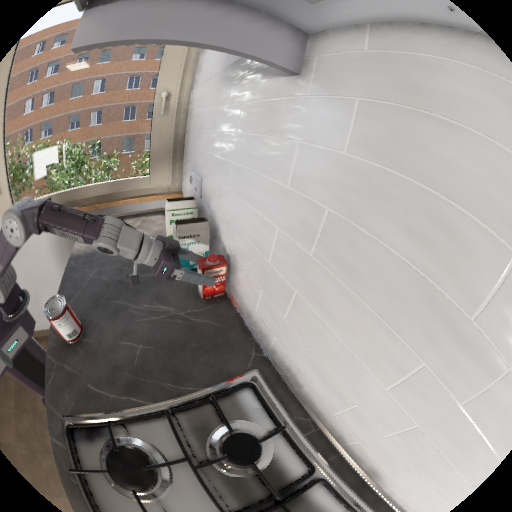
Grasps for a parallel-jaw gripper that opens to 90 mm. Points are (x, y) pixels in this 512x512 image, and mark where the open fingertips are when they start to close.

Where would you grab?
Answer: [[49, 325], [71, 304]]

